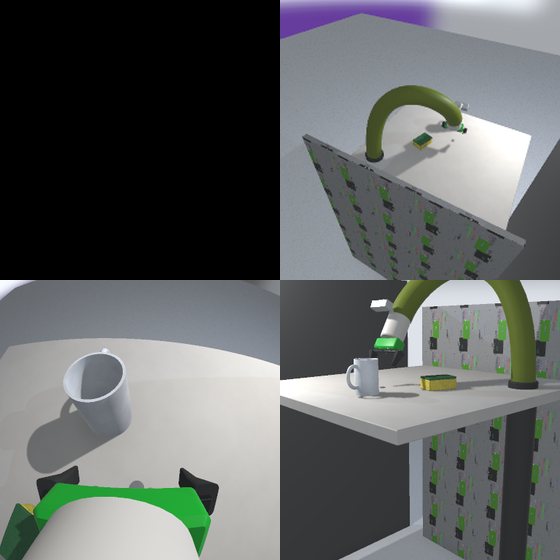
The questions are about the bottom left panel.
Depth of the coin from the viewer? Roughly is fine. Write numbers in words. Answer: eight inches
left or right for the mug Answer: left
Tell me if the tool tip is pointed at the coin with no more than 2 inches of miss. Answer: yes
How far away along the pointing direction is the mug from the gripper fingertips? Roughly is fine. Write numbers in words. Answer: four inches
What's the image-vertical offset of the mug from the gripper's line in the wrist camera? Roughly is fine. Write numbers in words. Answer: three inches up
